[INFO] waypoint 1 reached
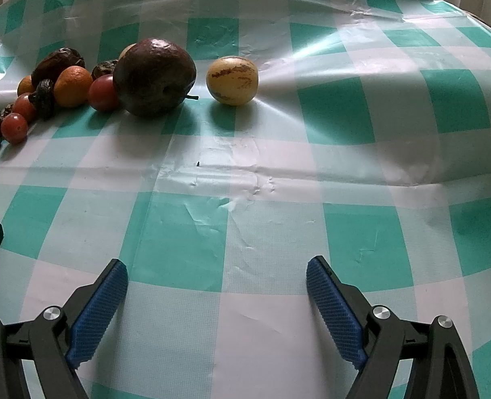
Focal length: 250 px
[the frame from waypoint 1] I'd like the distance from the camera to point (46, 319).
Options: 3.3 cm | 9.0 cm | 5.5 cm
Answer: 5.5 cm
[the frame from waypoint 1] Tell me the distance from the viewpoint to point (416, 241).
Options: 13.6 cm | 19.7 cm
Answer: 13.6 cm
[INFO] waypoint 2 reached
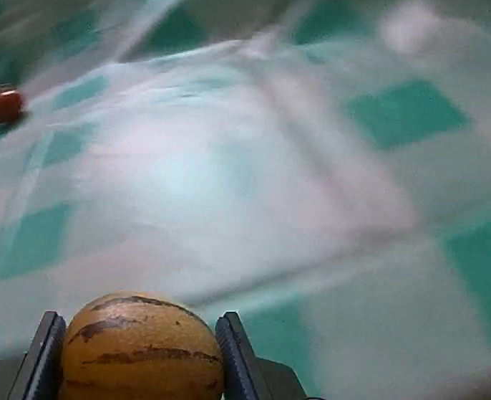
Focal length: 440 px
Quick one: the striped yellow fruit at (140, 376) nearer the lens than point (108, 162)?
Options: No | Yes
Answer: Yes
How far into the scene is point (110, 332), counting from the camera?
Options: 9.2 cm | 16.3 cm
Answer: 9.2 cm
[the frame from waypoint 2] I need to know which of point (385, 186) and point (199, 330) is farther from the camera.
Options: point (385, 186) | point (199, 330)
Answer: point (385, 186)
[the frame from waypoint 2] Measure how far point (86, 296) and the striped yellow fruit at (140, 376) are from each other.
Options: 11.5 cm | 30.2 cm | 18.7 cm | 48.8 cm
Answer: 11.5 cm
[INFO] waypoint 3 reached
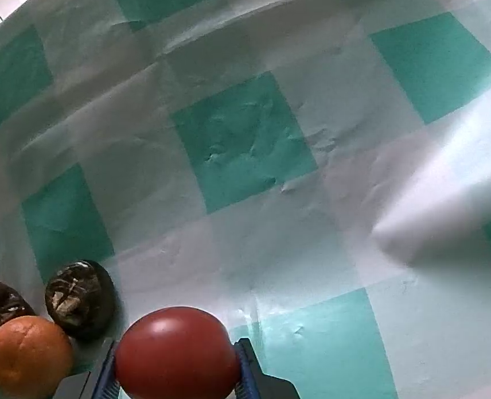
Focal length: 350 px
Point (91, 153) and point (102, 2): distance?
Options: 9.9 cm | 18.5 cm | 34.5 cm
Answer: 9.9 cm
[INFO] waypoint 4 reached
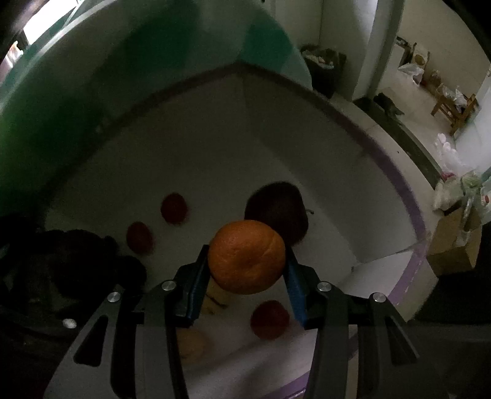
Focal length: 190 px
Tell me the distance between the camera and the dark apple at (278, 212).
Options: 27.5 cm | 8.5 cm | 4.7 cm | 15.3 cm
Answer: 15.3 cm
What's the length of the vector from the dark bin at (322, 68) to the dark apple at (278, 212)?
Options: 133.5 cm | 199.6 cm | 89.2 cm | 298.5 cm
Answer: 89.2 cm
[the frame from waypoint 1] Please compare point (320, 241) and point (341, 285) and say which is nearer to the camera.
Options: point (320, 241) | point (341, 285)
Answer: point (341, 285)
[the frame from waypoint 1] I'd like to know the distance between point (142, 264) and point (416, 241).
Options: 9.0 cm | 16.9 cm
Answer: 16.9 cm
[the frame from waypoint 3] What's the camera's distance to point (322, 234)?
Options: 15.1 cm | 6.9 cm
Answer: 15.1 cm
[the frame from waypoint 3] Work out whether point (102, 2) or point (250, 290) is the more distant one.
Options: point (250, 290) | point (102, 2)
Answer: point (102, 2)
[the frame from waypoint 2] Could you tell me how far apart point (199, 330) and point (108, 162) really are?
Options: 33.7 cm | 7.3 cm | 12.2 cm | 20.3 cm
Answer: 20.3 cm
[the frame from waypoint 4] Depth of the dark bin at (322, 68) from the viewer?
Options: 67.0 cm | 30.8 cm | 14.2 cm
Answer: 67.0 cm
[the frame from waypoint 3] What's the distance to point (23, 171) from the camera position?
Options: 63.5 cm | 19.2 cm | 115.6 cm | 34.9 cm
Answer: 19.2 cm
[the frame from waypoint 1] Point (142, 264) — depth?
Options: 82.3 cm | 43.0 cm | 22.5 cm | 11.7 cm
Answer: 11.7 cm
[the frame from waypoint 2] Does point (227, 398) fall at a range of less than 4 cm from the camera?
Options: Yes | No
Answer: No
